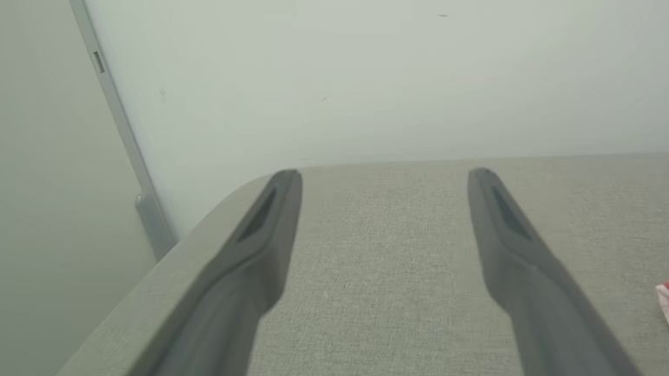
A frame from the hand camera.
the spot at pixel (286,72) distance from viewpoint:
71 cm
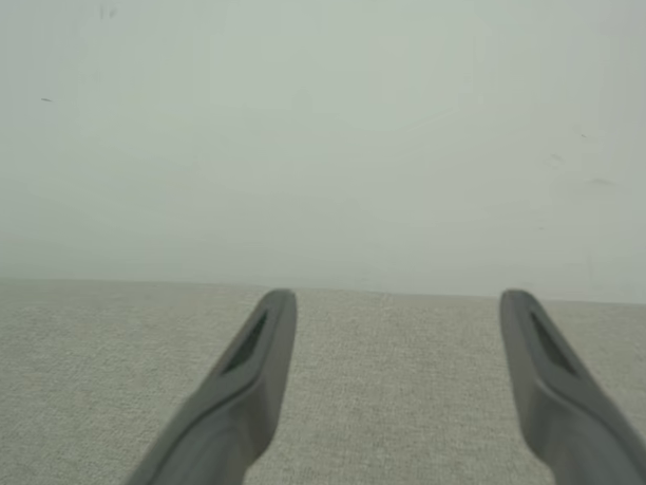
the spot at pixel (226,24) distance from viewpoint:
58 cm
